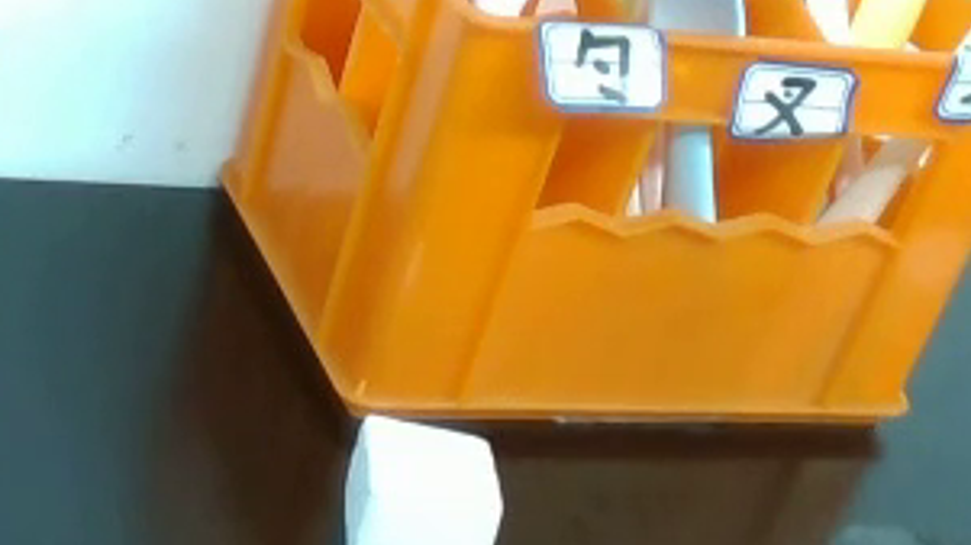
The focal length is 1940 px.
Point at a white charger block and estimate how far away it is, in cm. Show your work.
Position in the image: (420, 482)
Endpoints: (347, 490), (499, 520)
Size in pixels = sqrt((499 - 347)**2 + (520 - 490)**2) = 155 px
Real size ~ 4.0 cm
Depth = focal length * real size / size in pixels = 1940 * 4.0 / 155 = 50.1 cm
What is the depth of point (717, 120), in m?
0.54
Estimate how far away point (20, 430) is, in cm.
53.2
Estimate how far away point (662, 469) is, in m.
0.59
